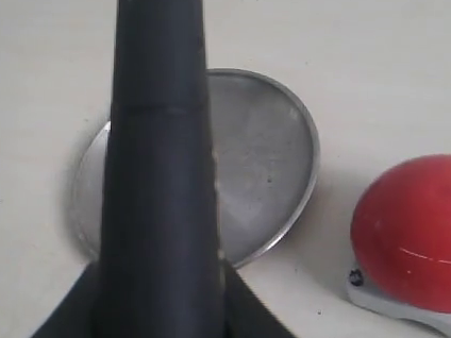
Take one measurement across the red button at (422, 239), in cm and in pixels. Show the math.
Actual span ≈ 7.7 cm
Edge pixels: (422, 157), (422, 307)
Span in pixels = 307 − 157 = 150 px
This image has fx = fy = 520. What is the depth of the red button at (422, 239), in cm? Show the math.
Depth = focal length × actual span ÷ span in pixels = 520 × 7.7 ÷ 150 = 26.7 cm
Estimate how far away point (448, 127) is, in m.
0.36
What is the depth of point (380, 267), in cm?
28.1
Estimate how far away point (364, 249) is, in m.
0.29
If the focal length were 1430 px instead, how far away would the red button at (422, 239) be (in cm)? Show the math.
Depth = focal length × actual span ÷ span in pixels = 1430 × 7.7 ÷ 150 = 73.4 cm
